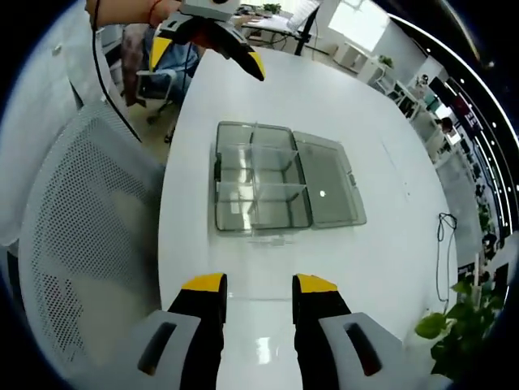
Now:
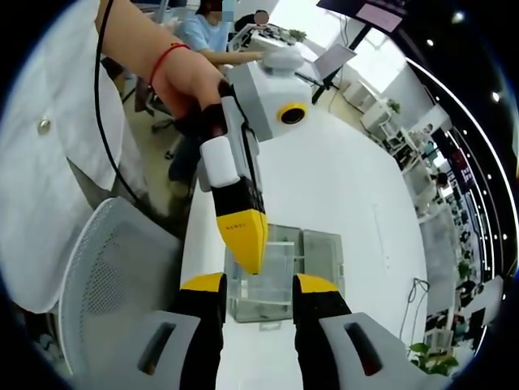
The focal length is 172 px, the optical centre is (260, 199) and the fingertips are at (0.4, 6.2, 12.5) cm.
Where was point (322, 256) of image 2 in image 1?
[324, 165]
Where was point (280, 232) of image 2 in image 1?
[264, 132]
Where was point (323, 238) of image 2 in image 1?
[322, 145]
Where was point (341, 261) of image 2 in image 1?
[350, 170]
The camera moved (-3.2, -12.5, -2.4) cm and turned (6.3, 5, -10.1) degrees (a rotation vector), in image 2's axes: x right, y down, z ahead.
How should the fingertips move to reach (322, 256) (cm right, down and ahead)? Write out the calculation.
In image 1: (324, 165)
Lens distortion: too large to triangulate
Depth ≈ 31.3 cm
Right of the camera ≈ 12.4 cm
Down from the camera ≈ 11.4 cm
Offset = (right, down, depth) − fingertips = (12.4, 11.4, 31.3) − (0.4, 6.2, 12.5) = (12.0, 5.2, 18.8) cm
Between the fingers? no
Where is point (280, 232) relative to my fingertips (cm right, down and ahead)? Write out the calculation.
In image 1: (264, 132)
Lens distortion: small
Without the rotation = (264, 132) rotated by (-6.3, -5, 10.1) degrees = (259, 153)
Parallax in y = 153 − 232 = -79 px
Pixels from centre = 153 − 199 = -46 px
Depth = (focal length × move down − pixels from centre × move ahead) ÷ parallax = (172 × (-12.5) − (-46) × (-2.4)) ÷ (-79) = (-2150 − 110.4) ÷ (-79) = -2260.4 ÷ (-79) = 28.6 cm
Right of the camera ≈ 3.4 cm
Down from the camera ≈ 5.7 cm
Offset = (right, down, depth) − fingertips = (3.4, 5.7, 28.6) − (0.4, 6.2, 12.5) = (3.0, -0.5, 16.1) cm
Between the fingers? no
